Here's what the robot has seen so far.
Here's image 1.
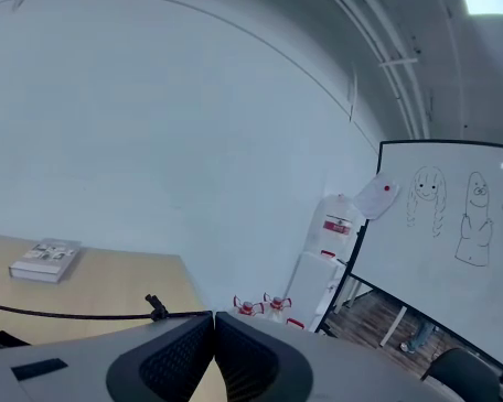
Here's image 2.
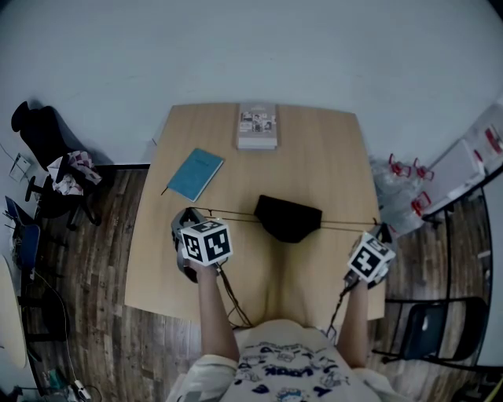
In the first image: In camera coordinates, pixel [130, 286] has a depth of 34.0 centimeters.
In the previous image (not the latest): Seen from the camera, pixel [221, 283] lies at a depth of 84.3 centimeters.
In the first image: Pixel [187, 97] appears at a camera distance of 63.6 centimeters.
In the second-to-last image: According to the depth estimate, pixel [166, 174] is 63.0 centimeters from the camera.
